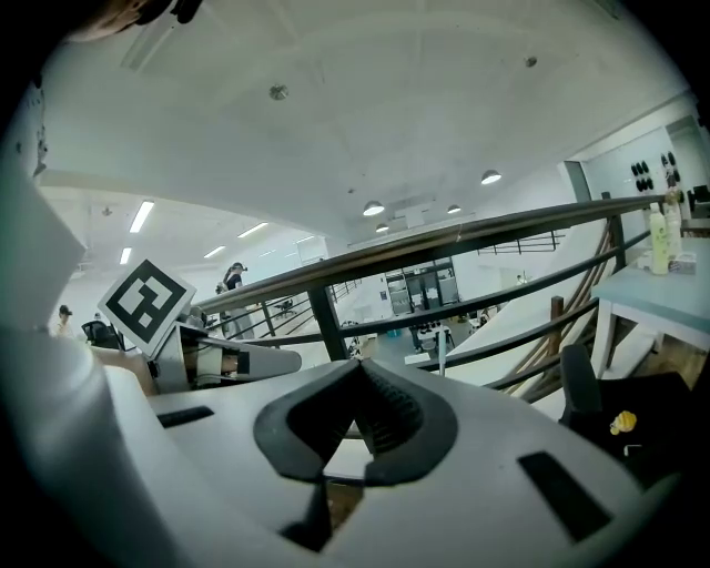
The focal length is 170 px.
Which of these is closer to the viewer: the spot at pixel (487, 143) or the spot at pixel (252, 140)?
spot at pixel (252, 140)
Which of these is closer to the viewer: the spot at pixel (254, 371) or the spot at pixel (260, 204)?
spot at pixel (254, 371)
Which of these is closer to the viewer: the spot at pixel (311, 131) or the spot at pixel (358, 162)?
spot at pixel (311, 131)
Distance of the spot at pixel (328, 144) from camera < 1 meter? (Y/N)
N
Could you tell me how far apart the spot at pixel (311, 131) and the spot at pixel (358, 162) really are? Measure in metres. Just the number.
1.31
